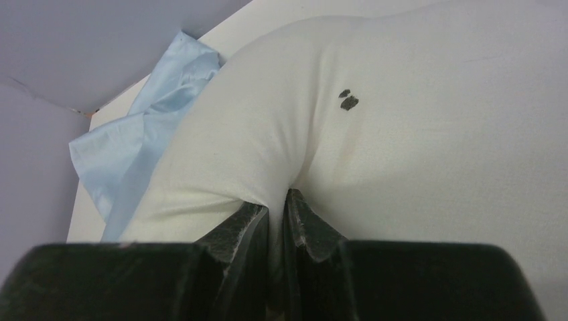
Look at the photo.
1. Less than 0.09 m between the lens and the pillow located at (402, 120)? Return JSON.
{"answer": false}
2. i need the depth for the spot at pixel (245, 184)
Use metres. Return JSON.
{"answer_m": 0.143}
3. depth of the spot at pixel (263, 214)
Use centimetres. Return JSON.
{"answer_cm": 11.1}
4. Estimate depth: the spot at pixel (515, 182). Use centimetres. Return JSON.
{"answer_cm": 17.5}
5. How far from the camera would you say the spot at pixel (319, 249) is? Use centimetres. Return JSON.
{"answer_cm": 7.4}
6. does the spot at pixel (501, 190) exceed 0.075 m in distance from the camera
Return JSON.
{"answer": true}
